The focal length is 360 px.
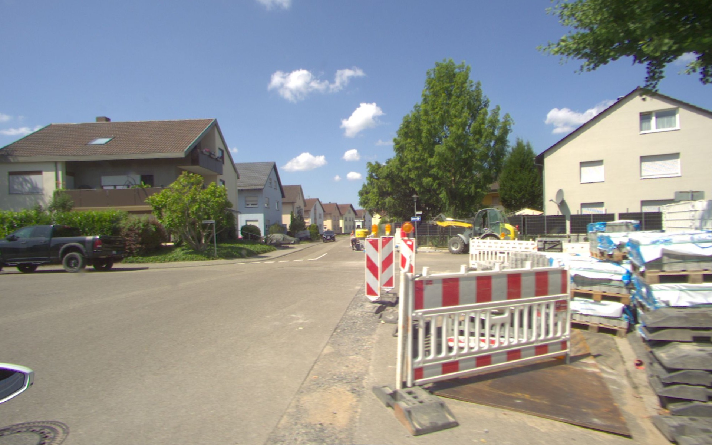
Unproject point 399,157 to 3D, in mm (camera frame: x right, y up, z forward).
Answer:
(3534, 5584, 29537)

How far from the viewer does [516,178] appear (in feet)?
121

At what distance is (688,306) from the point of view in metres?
3.69

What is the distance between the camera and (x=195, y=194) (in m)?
20.6

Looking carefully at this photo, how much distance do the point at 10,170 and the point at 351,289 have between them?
29.8 meters

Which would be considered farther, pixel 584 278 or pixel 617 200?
pixel 617 200

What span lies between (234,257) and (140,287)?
1207cm

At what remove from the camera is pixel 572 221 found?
2211cm

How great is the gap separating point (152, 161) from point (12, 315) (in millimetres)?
22662

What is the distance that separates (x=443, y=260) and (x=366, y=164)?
19.2 meters

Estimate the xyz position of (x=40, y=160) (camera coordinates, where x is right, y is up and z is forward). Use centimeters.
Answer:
(-2200, 460, 2534)

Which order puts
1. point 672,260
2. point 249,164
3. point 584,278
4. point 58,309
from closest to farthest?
point 672,260 < point 584,278 < point 58,309 < point 249,164

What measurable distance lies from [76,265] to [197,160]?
12570 millimetres

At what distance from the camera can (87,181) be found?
26796 mm

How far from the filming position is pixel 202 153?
27.0 m

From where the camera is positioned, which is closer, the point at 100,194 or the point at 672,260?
the point at 672,260

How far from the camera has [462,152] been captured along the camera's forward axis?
87.8 ft

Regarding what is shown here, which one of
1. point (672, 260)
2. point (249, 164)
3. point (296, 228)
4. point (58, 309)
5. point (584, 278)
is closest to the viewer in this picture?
point (672, 260)

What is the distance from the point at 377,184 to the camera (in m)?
32.0

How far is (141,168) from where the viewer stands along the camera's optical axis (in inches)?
1050

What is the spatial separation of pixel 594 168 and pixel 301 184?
176 feet

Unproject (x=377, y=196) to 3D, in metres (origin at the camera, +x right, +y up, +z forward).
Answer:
(1.97, 2.90, 33.53)

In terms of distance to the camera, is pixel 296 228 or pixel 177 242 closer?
pixel 177 242
